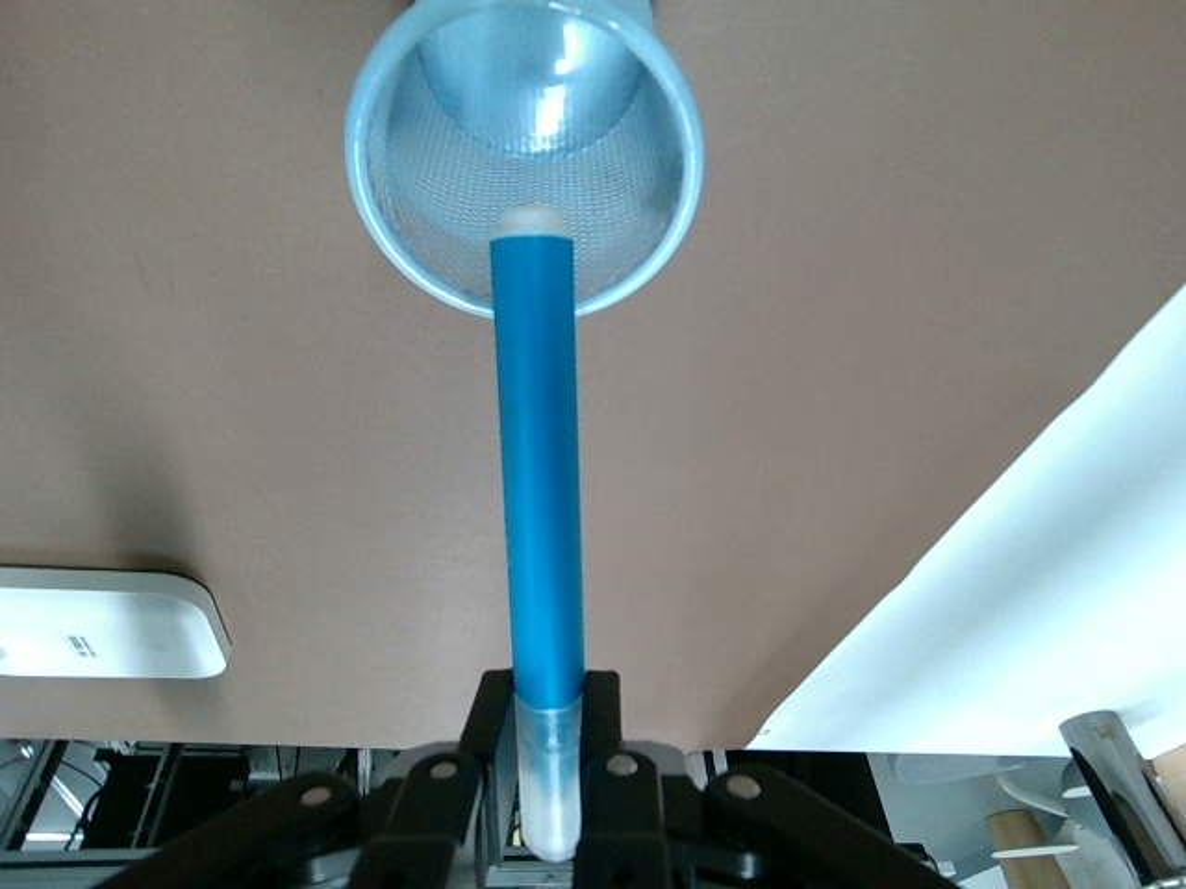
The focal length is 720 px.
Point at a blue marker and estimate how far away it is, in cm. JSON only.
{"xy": [529, 249], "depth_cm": 12.7}
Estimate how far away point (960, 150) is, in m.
0.281
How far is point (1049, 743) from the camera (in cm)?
80.6
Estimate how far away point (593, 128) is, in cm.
25.7
